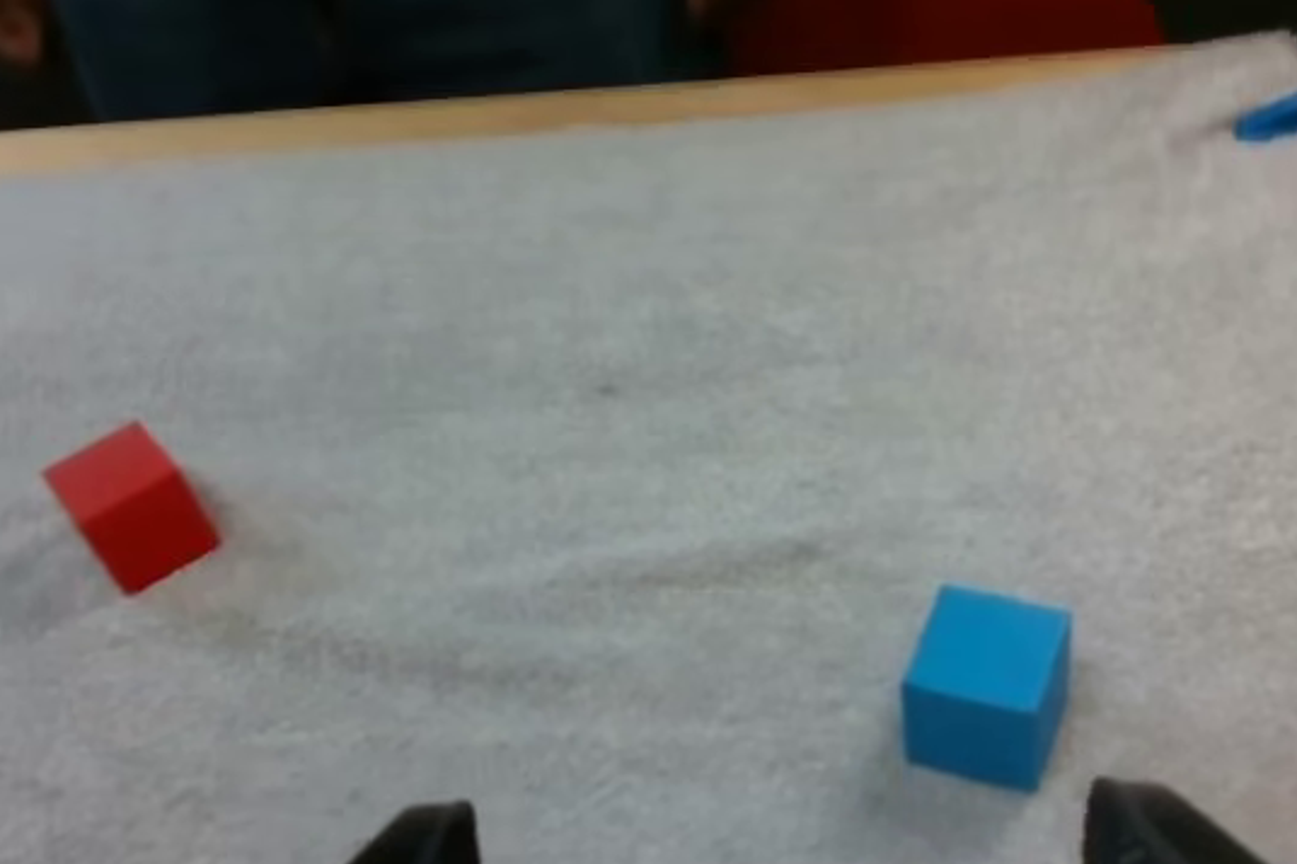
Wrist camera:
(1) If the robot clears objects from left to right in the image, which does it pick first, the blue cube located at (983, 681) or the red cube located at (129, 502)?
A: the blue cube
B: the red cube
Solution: B
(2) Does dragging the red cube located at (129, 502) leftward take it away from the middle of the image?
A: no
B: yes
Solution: B
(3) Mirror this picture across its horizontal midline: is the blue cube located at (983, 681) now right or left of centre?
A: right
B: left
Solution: A
